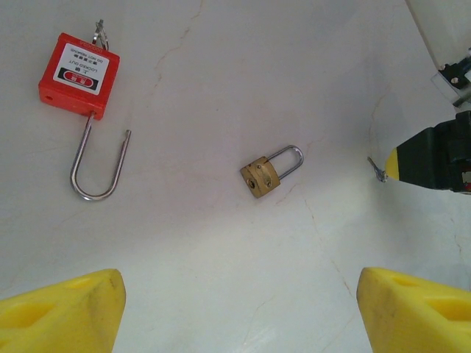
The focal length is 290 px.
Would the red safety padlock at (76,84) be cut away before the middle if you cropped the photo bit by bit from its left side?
Yes.

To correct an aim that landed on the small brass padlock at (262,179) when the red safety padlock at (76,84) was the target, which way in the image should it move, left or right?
Left.

